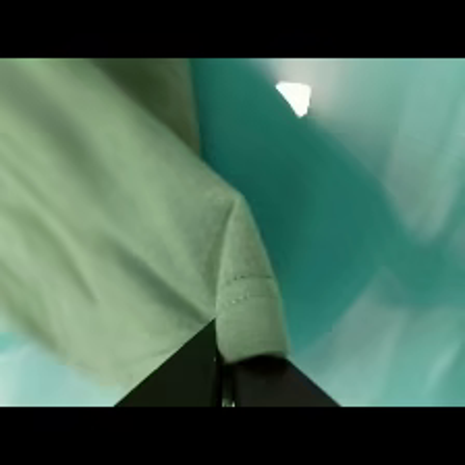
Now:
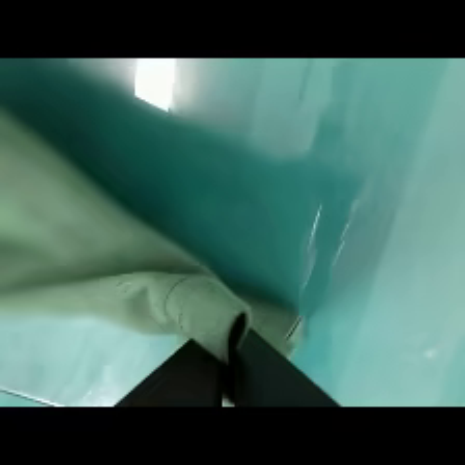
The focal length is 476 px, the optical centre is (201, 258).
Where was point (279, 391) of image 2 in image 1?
on the gripper
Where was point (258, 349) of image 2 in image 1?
on the gripper
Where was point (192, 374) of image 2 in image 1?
on the gripper
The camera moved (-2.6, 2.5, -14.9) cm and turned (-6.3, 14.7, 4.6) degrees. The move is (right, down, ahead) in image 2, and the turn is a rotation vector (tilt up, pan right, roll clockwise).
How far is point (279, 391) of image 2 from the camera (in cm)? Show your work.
Same point in image 1: it moves with the camera, so can't triangulate
Depth ≈ 11.0 cm
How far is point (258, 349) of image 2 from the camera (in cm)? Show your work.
Same point in image 1: it moves with the camera, so can't triangulate
Depth ≈ 13.6 cm
